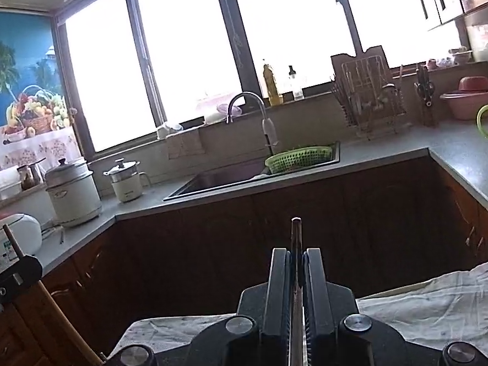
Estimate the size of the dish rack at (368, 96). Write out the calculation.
True size ≈ 37.5 cm
Opposite edges: (361, 55), (375, 133)
Apparent size = sqrt((375 - 361)^2 + (133 - 55)^2) = 79 px
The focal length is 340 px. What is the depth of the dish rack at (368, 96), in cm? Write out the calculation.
Depth = focal length * true size / apparent size = 340 * 37.5 / 79 = 161.4 cm
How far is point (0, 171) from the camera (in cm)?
131.5
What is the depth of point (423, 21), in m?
1.645
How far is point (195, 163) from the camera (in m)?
1.915
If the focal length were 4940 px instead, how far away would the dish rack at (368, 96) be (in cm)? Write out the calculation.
Depth = focal length * true size / apparent size = 4940 * 37.5 / 79 = 2344.9 cm
